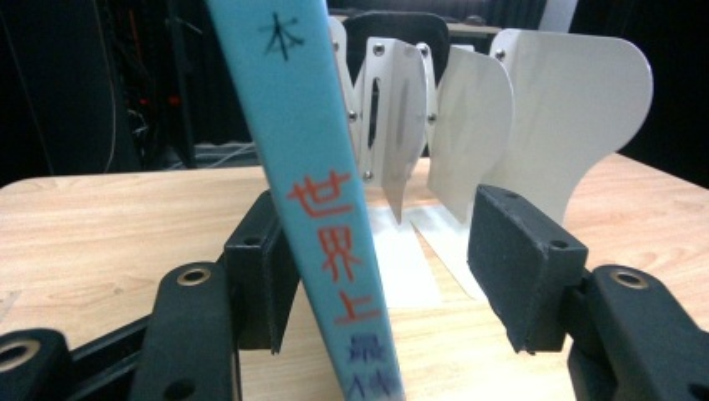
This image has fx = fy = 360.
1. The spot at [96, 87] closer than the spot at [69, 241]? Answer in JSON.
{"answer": false}
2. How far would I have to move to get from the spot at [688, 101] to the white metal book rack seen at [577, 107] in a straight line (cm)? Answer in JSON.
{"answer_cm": 109.0}
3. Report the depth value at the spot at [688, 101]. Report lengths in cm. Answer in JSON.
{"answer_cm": 100.1}
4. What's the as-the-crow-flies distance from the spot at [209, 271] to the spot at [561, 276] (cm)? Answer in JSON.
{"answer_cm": 7.1}
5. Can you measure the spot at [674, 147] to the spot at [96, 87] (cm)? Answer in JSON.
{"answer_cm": 170.3}
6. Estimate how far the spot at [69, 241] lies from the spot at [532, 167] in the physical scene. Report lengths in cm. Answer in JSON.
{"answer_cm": 38.1}
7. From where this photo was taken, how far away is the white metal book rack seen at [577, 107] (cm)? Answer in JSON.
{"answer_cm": 25.9}
